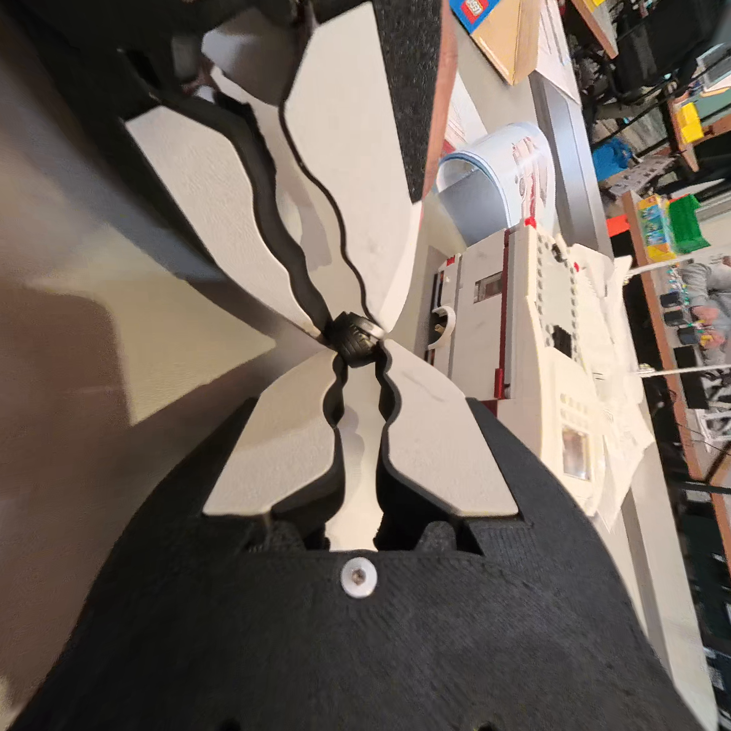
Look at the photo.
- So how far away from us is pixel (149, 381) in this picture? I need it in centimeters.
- Around 12.5 cm.
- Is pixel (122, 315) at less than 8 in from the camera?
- Yes.
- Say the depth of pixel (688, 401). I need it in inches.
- Around 48.9 in.
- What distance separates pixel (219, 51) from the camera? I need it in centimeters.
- Around 8.4 cm.
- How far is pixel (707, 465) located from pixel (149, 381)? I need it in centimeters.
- Around 191.9 cm.
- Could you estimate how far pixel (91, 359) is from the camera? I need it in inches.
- Around 4.6 in.
